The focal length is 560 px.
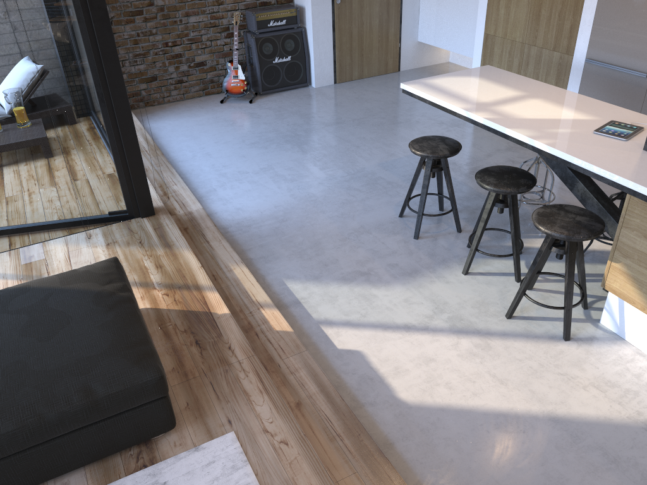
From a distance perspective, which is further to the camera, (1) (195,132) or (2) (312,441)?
(1) (195,132)

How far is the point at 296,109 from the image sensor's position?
21.0 ft

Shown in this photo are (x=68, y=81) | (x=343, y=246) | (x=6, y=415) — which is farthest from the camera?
(x=343, y=246)

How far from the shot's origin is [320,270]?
145 inches

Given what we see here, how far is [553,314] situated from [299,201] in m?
2.13

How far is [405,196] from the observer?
14.8ft

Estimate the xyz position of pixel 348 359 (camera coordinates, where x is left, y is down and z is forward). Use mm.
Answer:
(-133, 577, 2993)

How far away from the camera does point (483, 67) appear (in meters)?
4.31

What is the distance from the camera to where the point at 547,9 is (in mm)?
4853

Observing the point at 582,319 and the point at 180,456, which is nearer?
the point at 180,456

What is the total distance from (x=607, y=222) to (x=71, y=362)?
2894mm

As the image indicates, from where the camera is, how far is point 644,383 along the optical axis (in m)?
2.77

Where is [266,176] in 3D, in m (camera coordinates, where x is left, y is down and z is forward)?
(0.50, -0.66, 4.93)

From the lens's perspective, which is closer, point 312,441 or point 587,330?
point 312,441

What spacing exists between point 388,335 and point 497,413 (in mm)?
737

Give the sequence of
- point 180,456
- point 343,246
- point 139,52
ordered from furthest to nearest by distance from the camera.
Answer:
point 139,52
point 343,246
point 180,456

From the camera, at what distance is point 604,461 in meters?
2.41

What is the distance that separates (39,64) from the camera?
3.36 metres

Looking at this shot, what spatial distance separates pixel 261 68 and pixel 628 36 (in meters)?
3.95

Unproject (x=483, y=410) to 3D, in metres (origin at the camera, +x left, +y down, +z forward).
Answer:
(-0.76, 0.76, 2.67)

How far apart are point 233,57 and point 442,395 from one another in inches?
202

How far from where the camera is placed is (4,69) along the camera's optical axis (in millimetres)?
3339

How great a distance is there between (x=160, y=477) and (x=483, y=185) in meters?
2.29
